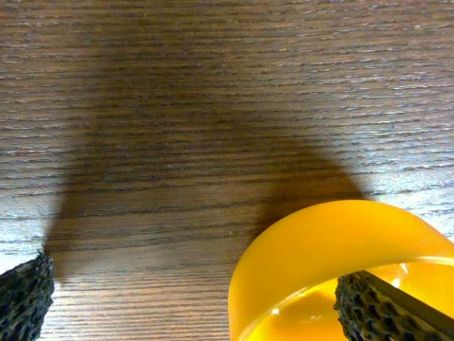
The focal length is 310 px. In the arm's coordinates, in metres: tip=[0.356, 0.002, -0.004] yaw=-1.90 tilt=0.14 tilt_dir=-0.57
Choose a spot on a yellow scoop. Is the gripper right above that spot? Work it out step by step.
Yellow scoop: pixel (339, 238)
Spot straight below the gripper: (196, 265)
Error right in the picture ≈ 0.034 m
Error up in the picture ≈ 0.023 m
Picture right, in the arm's axes = (cos(yaw), sin(yaw)) = (cos(-1.90), sin(-1.90)) = (-0.323, -0.946)
Picture up, in the arm's axes = (-sin(yaw), cos(yaw)) = (0.946, -0.323)
Move = error right × picture right + error up × picture up = 0.034 × (-0.323, -0.946) + 0.023 × (0.946, -0.323) = (0.011, -0.040) m
Goal = tip + move = (0.356, 0.002) + (0.011, -0.040) = (0.367, -0.038) m
Length of the move = √(0.011² + (-0.040)²) = 0.041 m
Lined up (within 0.02 m)? 0.041 ≥ 0.02, so no
